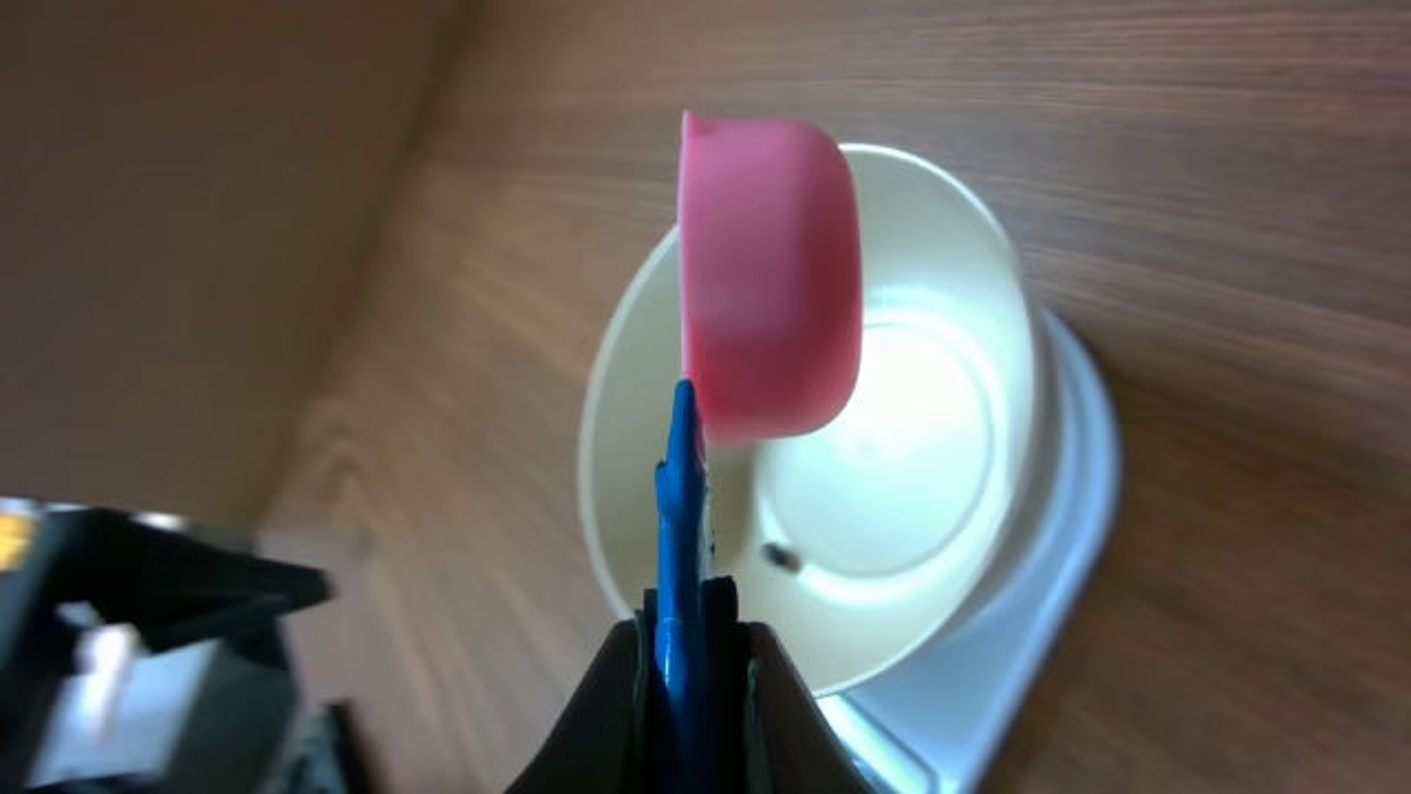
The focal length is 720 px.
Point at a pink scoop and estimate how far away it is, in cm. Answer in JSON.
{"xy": [766, 201], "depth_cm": 12.4}
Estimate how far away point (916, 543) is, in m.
0.238
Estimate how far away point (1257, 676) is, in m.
0.199
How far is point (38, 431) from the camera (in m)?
0.759
